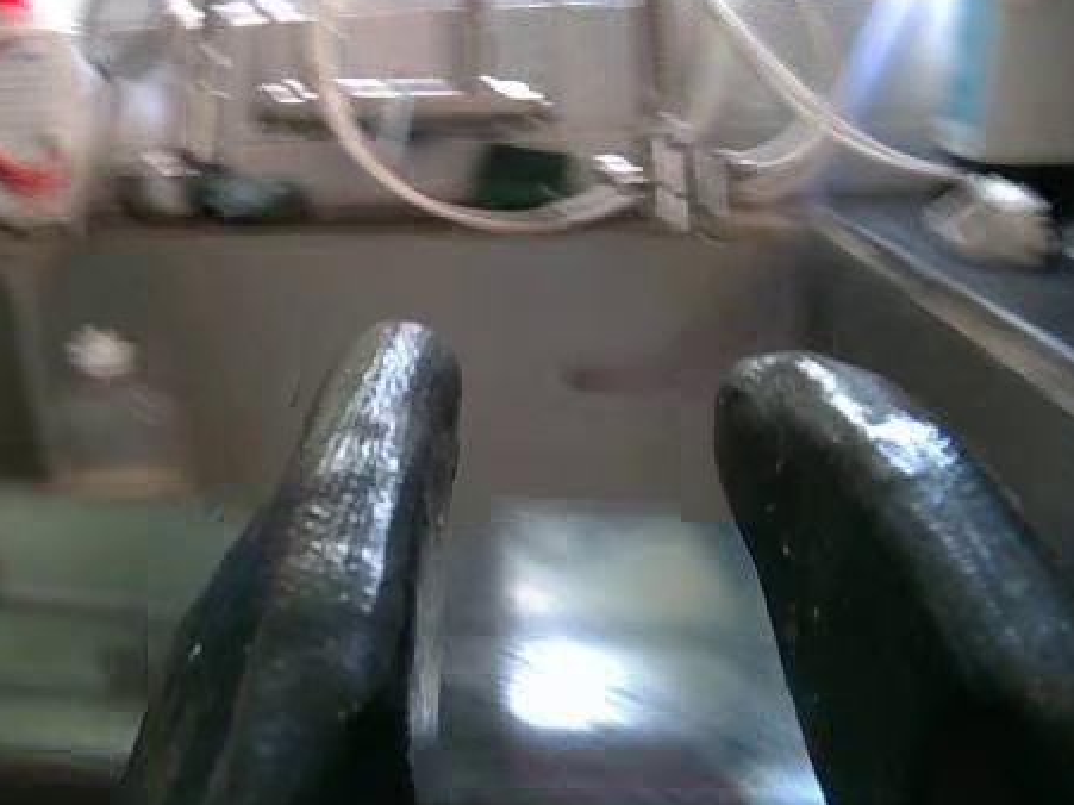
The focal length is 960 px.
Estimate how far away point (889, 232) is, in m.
0.456
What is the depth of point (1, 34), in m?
0.603
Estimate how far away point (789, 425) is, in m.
0.083
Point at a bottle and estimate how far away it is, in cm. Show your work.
Position in the image: (122, 427)
Edge pixels: (60, 410), (179, 410)
Apparent span = 179 − 60 = 119 px
Physical span ≈ 7.0 cm
Distance = focal length × physical span / apparent span = 960 × 7.0 / 119 = 56.5 cm
